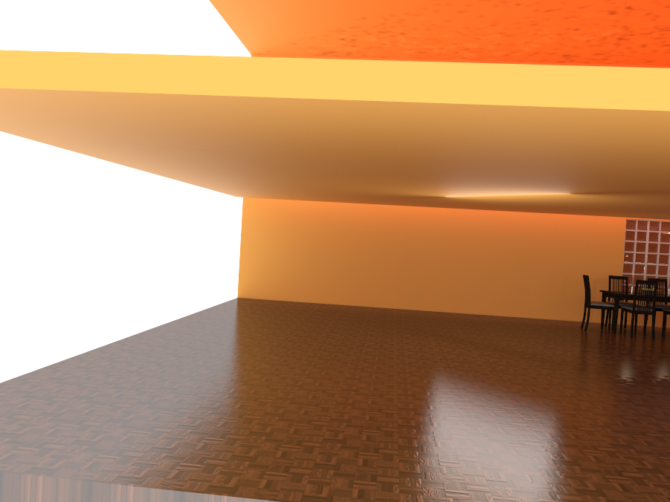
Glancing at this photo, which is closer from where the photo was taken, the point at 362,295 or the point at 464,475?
the point at 464,475

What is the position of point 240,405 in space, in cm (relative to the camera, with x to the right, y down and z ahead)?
(-62, 102, 430)

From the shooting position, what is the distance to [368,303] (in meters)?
11.2

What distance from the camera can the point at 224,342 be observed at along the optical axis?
6.70 metres

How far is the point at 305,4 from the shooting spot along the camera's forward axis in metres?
8.69

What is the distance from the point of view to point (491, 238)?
432 inches

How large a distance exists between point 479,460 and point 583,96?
195 centimetres

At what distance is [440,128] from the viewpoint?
3.30 m

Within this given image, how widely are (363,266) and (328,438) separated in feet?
24.6

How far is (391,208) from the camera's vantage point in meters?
11.1

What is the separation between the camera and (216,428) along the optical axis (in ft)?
12.4

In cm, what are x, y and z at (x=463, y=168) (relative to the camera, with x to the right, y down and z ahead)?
(97, -62, 502)

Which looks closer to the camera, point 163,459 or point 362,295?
point 163,459

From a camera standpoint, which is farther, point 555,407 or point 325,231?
point 325,231

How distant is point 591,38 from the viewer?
31.2ft

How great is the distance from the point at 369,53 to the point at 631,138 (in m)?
8.04

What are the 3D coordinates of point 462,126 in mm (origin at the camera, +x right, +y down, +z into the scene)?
(622, -606, 3227)

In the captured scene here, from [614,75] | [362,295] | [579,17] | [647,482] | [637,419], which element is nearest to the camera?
[614,75]

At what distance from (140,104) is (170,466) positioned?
68.1 inches

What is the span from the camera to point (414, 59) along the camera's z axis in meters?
11.0

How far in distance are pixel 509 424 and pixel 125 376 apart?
2780 mm

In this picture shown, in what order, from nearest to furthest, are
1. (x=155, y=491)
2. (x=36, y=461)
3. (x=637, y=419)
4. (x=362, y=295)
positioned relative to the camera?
(x=155, y=491)
(x=36, y=461)
(x=637, y=419)
(x=362, y=295)

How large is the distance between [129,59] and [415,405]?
2993 mm
